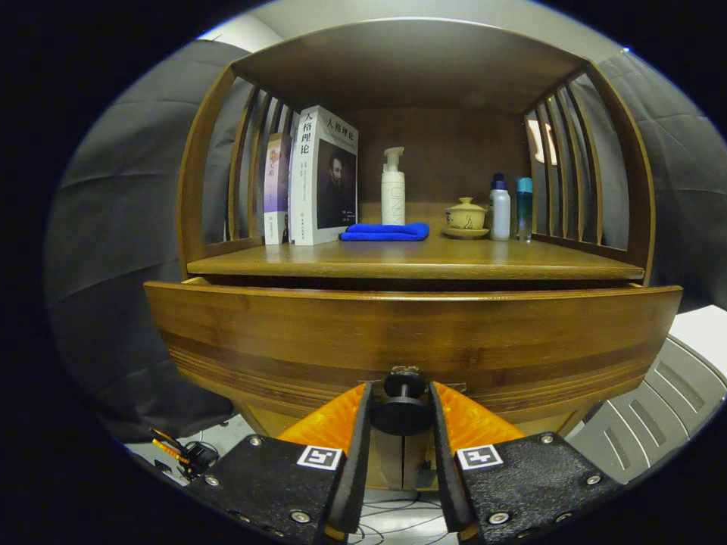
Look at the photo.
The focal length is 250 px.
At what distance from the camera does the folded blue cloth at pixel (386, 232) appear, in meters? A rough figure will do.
About 0.40 m
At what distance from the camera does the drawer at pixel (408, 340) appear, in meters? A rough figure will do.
About 0.14 m
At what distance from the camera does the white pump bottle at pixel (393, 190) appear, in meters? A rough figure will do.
About 0.42 m
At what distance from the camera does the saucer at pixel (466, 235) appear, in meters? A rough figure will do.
About 0.40 m
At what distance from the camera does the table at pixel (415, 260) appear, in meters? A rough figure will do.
About 0.21 m
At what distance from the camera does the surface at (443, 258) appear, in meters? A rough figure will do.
About 0.22 m
